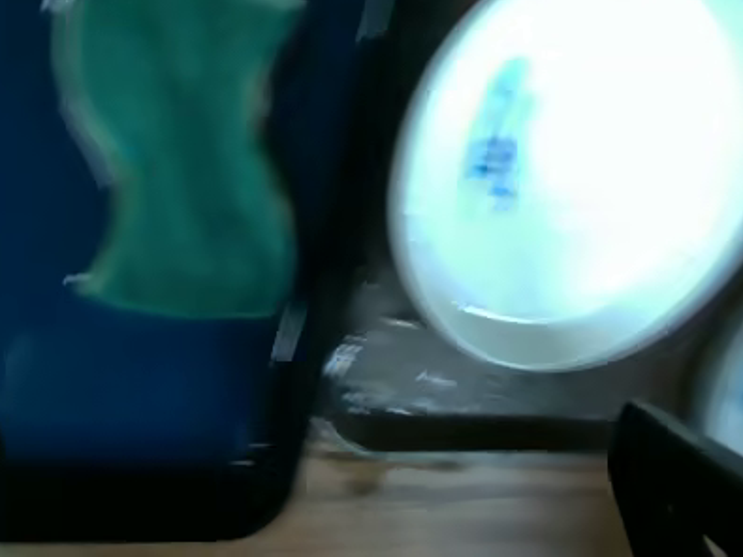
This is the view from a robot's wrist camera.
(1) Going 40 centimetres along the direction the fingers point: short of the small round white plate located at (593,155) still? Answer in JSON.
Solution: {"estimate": false}
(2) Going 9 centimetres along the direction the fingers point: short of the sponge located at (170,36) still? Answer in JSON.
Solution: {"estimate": true}
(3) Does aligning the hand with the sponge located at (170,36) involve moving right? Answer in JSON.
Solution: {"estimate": false}
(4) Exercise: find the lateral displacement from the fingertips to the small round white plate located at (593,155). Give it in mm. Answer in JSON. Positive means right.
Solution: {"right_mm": 127}
